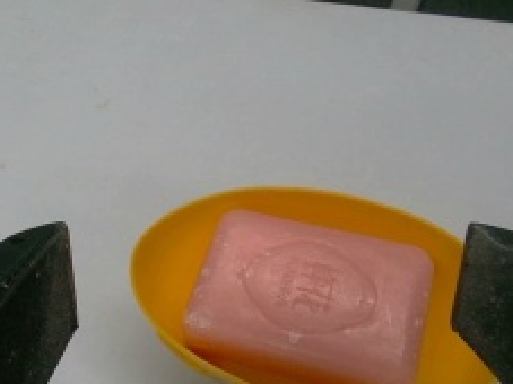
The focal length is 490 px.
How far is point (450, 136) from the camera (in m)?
0.254
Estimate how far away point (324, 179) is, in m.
0.252
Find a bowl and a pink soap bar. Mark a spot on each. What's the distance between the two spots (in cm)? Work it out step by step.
Bowl: pixel (455, 376), depth ~ 15.1 cm
Pink soap bar: pixel (306, 317), depth ~ 15.7 cm
Offset across the image ~ 4.8 cm
Depth offset = 15.7 - 15.1 = 0.6 cm
Total distance = sqrt(offset across the image**2 + depth offset**2) = sqrt(4.8**2 + 0.6**2) = 4.8 cm
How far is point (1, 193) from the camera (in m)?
0.280
